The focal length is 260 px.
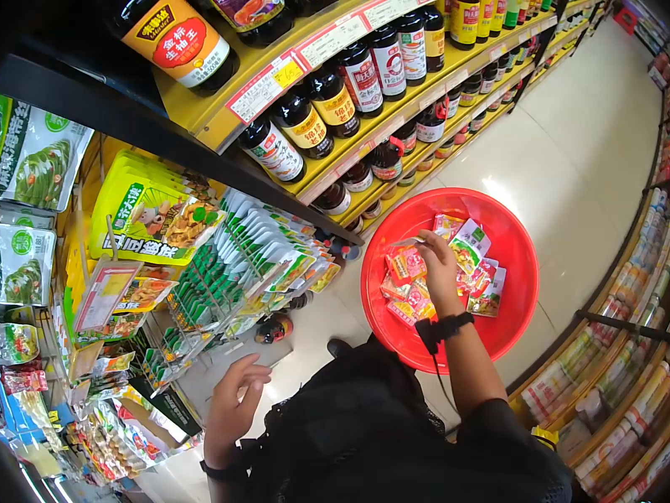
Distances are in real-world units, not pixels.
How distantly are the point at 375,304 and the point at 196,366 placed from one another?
62.1 centimetres

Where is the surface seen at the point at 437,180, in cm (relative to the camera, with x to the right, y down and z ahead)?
(52.8, -37.3, 123.2)

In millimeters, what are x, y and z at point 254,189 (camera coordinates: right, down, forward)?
(-122, -94, 374)

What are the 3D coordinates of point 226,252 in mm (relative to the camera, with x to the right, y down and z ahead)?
(-206, 1, 458)

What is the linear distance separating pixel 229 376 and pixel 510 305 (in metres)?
0.82

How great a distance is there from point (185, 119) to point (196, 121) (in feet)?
0.08

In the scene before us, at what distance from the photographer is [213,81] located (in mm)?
213

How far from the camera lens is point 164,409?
51.2 cm

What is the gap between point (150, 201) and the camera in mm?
222

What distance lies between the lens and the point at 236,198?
0.45m

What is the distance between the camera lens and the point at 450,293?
40.2 centimetres

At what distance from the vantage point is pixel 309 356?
1.32 meters

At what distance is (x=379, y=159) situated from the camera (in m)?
0.67

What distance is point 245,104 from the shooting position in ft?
0.76

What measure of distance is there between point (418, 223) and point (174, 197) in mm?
713

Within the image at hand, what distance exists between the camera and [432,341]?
426 mm
